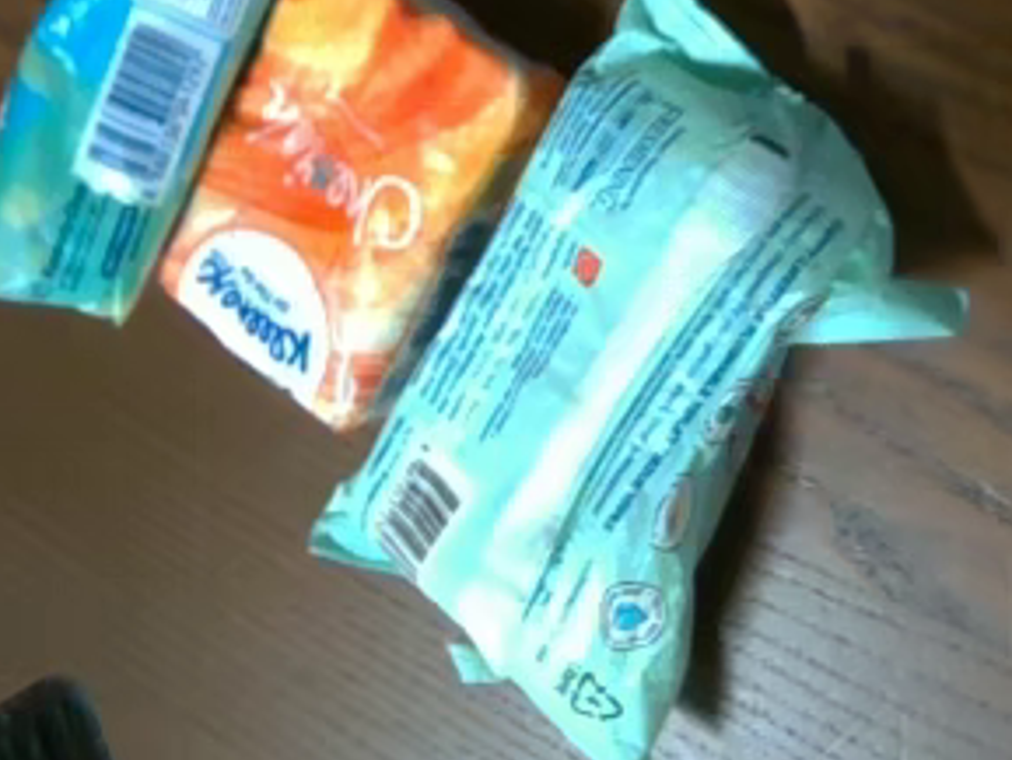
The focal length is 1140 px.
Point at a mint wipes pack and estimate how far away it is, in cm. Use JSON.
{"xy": [688, 253], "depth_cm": 17.3}
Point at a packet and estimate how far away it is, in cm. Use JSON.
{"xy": [145, 33], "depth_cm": 19.2}
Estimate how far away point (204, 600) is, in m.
0.251
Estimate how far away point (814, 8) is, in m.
0.196
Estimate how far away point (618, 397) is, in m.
0.178
